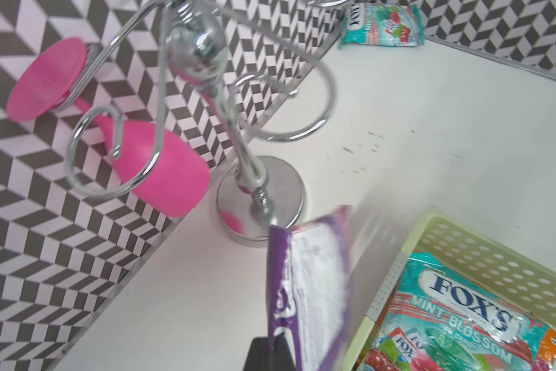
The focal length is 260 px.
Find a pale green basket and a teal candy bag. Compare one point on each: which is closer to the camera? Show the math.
Pale green basket: pixel (512, 282), depth ~ 29.4 cm
Teal candy bag: pixel (376, 22), depth ~ 53.2 cm
Depths: 29.4 < 53.2
Closer to the camera: pale green basket
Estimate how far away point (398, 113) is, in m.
0.473
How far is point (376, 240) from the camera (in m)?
0.382
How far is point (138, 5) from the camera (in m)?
0.255
